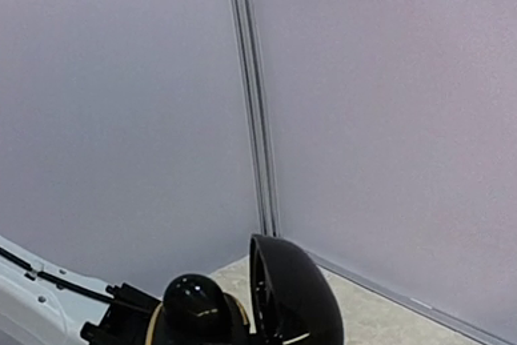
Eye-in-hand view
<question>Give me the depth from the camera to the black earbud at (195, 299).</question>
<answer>About 9.9 cm.</answer>
